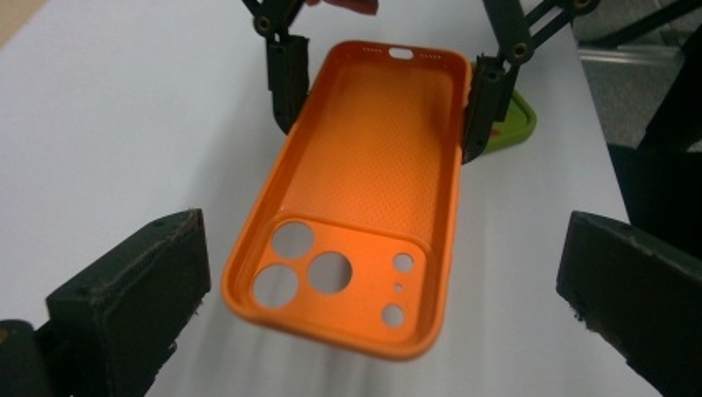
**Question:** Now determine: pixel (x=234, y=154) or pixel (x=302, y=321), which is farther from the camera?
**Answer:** pixel (x=234, y=154)

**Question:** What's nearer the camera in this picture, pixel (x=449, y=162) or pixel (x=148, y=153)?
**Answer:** pixel (x=449, y=162)

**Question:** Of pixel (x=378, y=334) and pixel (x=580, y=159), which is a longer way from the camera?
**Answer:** pixel (x=580, y=159)

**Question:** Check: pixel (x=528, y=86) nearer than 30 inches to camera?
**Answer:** yes

